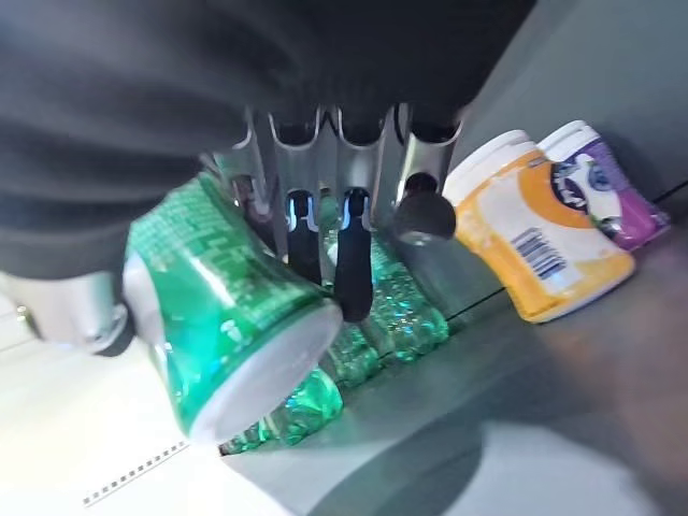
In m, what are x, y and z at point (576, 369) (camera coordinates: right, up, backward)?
(0.074, -0.028, -0.101)

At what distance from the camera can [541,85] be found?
0.695ft

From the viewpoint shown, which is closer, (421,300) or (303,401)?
(303,401)

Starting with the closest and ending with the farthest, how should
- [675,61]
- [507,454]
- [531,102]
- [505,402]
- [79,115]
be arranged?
[79,115] → [507,454] → [505,402] → [675,61] → [531,102]

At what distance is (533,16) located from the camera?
198mm

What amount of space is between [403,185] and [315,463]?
150 millimetres

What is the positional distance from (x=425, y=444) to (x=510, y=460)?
0.146ft

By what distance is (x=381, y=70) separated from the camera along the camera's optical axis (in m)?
0.06

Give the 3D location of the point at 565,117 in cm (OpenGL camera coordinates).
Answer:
(14.7, 9.7, -20.9)

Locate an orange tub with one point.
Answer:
(532, 242)

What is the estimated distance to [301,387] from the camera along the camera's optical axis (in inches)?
10.24

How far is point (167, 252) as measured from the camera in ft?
0.30

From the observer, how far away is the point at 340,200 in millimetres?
124

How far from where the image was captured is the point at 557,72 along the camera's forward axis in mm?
202

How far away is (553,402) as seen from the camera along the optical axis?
92 mm

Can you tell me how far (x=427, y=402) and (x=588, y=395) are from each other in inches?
3.50

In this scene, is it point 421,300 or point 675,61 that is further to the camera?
point 421,300

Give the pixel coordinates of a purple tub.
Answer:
(602, 194)

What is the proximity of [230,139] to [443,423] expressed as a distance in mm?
123
